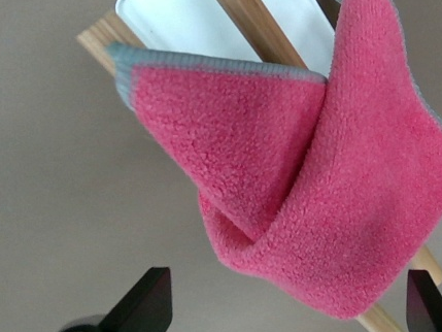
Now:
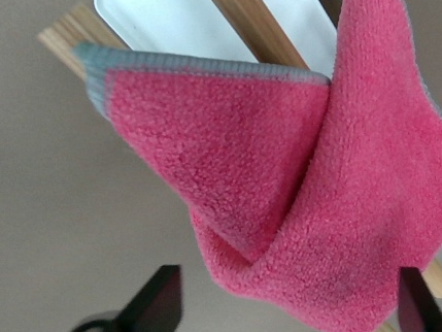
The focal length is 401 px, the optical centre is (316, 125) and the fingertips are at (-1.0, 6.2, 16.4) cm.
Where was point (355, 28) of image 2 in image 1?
[350, 32]
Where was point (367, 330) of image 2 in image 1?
[359, 309]
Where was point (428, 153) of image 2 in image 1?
[418, 147]
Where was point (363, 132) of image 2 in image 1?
[355, 125]
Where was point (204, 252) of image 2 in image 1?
[212, 236]
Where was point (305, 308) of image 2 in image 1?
[302, 285]
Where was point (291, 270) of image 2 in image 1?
[289, 247]
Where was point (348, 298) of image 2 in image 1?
[342, 277]
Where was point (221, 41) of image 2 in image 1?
[229, 43]
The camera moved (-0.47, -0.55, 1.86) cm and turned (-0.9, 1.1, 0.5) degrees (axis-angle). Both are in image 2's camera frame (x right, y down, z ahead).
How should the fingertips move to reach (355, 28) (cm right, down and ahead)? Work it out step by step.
In image 1: (350, 32)
Lens distortion: small
Corrected for the turn = (350, 32) rotated by (0.9, -1.1, -0.5) degrees = (342, 25)
Shift in x = 342 - 355 = -13 px
Pixels from centre = 342 - 316 = 26 px
Depth = (focal length × move right - pixels from centre × move ahead) / shift = (401 × (-0.47) - 26 × 1.86) / (-13) = (-188.47 - 48.36) / (-13) = -236.83 / (-13) = 18.2 cm
Right of the camera = (x - centre x) × depth / focal length = (355 - 316) × 18.2 / 401 = 1.8 cm
Down from the camera = (y - centre y) × depth / focal length = (28 - 125) × 18.2 / 401 = -4.4 cm
From the fingertips = (right, down, depth) - fingertips = (1.8, -4.4, 18.2) - (-1.0, 6.2, 16.4) = (2.8, -10.6, 1.8) cm
Between the fingers? no
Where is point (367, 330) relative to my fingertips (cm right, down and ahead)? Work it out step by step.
In image 1: (359, 309)
Lens distortion: small
Corrected for the turn = (359, 309) rotated by (0.9, -1.1, -0.5) degrees = (353, 301)
Shift in y = 301 - 330 = -29 px
Pixels from centre = 301 - 125 = 176 px
Depth = (focal length × move down - pixels from centre × move ahead) / shift = (401 × (-0.55) - 176 × 1.86) / (-29) = (-220.55 - 327.36) / (-29) = -547.91 / (-29) = 18.9 cm
Right of the camera = (x - centre x) × depth / focal length = (367 - 316) × 18.9 / 401 = 2.4 cm
Down from the camera = (y - centre y) × depth / focal length = (330 - 125) × 18.9 / 401 = 9.7 cm
From the fingertips = (right, down, depth) - fingertips = (2.4, 9.7, 18.9) - (-1.0, 6.2, 16.4) = (3.4, 3.5, 2.5) cm
Between the fingers? no
